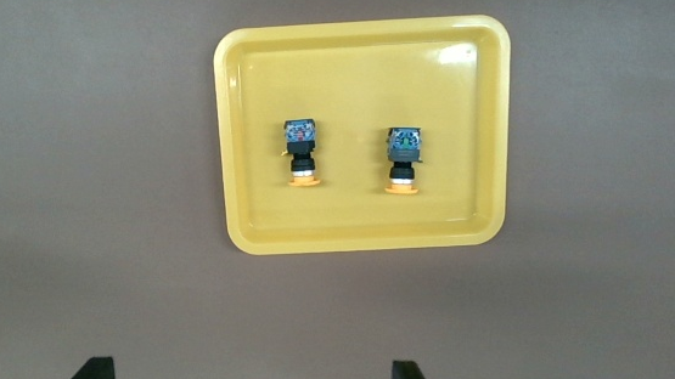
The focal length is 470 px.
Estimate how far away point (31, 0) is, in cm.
54.9
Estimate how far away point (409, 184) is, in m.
0.56
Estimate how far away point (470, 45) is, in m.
0.55
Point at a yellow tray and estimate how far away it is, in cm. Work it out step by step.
Pixel: (433, 75)
Edges: (220, 143), (506, 128)
Size in pixels = √((506 - 220)² + (143 - 128)²) = 286 px
Physical size ≈ 33.5 cm
Depth = focal length · physical size / size in pixels = 470 · 33.5 / 286 = 55.1 cm
